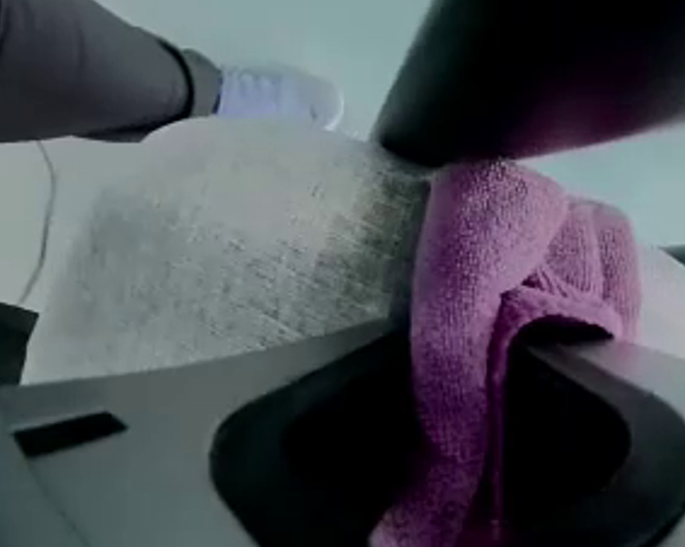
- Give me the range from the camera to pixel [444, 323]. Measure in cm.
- about 8.7 centimetres
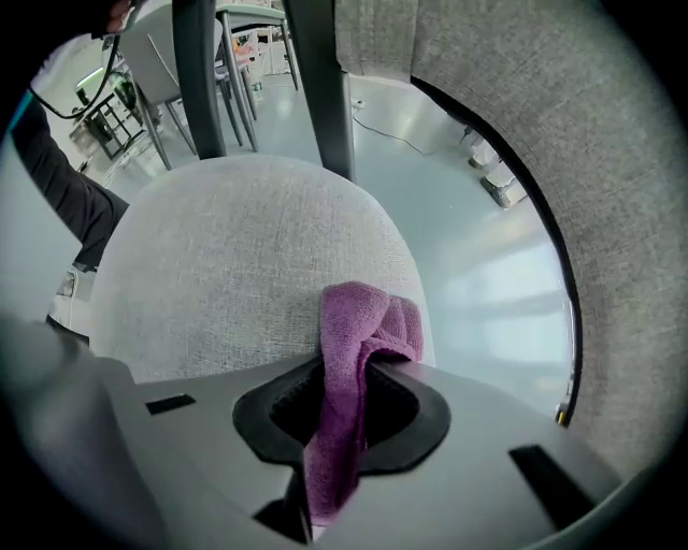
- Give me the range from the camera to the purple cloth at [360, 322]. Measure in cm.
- about 8.1 centimetres
